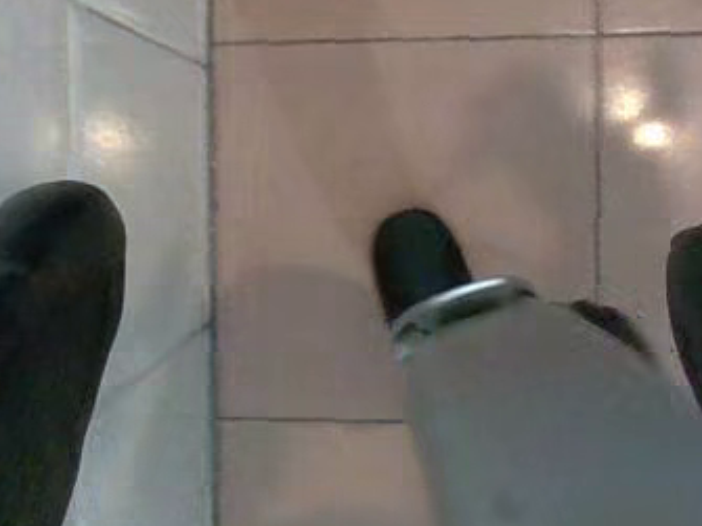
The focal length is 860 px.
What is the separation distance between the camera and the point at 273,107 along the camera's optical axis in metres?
0.635

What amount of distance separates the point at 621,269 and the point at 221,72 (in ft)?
1.084

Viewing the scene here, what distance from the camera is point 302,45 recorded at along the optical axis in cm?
62.7

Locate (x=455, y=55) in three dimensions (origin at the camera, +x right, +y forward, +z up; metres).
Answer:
(0.077, 0.620, 0.153)

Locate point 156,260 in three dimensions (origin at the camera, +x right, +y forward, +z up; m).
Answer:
(-0.121, 0.530, 0.002)

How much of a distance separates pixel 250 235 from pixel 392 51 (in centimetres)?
17.4

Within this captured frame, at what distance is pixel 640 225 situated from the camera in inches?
24.66

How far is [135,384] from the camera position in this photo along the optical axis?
20.30 inches

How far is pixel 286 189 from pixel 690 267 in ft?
1.811

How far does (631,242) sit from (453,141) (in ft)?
0.490

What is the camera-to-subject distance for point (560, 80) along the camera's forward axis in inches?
24.28

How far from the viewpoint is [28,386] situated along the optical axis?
7.4cm

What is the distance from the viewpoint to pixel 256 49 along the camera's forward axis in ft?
2.065

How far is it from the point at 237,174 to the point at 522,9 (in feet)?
0.800

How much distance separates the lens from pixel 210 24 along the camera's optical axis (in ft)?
2.055

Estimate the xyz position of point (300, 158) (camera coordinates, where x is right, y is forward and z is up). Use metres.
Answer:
(-0.038, 0.638, 0.079)

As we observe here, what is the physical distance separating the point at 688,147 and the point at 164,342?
1.287 feet

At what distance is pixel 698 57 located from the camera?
60.7cm
